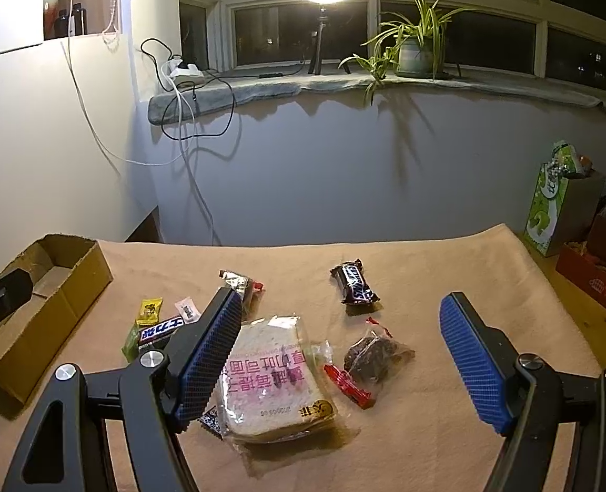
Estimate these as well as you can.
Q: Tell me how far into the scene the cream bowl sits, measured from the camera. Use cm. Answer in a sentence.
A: The camera can't see the cream bowl from here.
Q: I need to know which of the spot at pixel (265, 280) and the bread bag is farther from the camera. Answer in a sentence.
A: It's the spot at pixel (265, 280).
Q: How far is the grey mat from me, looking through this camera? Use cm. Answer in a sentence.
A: I can't spot any grey mat.
